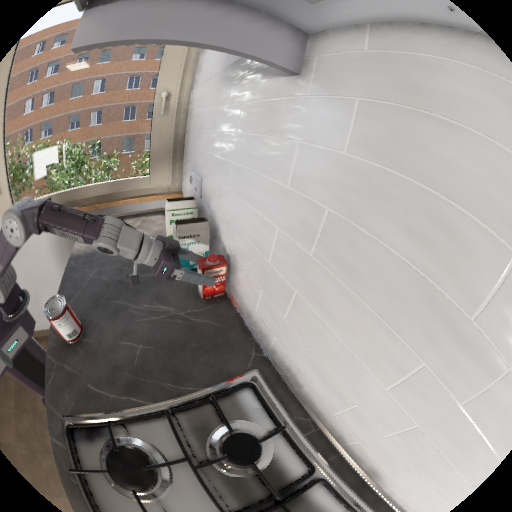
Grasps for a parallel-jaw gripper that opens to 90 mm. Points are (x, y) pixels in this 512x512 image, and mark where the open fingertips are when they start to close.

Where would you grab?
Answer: [[49, 325], [71, 304]]

